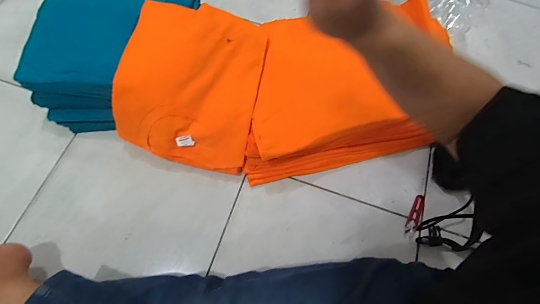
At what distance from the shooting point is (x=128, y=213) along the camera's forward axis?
0.593 meters

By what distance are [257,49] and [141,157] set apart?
34.7 cm

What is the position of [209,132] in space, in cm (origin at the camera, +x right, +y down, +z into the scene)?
(-12.8, -4.1, 60.5)

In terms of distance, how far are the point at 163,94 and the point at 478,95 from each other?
508 mm

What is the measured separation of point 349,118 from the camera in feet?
1.904

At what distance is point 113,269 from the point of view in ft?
1.815

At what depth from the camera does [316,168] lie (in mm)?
640

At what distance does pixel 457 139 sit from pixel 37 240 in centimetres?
73.7

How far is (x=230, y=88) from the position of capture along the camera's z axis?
1.986 feet

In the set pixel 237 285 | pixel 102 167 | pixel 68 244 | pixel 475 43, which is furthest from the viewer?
pixel 475 43

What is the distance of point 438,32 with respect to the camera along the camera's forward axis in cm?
74.0

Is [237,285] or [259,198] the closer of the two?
[237,285]

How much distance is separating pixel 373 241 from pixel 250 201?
10.65 inches

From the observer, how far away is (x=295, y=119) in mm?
590

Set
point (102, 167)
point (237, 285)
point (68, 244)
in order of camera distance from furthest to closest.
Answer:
point (102, 167)
point (68, 244)
point (237, 285)

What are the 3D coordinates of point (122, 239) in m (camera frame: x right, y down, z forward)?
(-0.294, 0.174, 0.571)

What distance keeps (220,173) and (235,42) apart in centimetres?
28.1

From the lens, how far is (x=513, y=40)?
815mm

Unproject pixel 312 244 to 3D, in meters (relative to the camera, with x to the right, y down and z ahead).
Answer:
(0.089, 0.192, 0.594)

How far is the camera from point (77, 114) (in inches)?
24.70

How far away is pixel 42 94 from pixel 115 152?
0.602 feet

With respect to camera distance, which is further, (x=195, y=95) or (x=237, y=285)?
(x=195, y=95)
